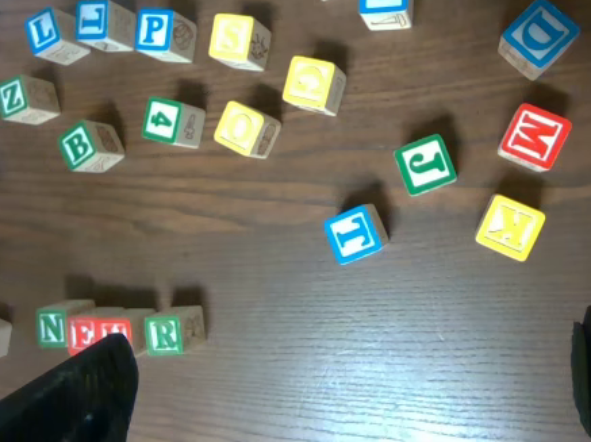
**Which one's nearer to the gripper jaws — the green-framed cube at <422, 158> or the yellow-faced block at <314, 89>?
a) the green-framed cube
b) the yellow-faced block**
a

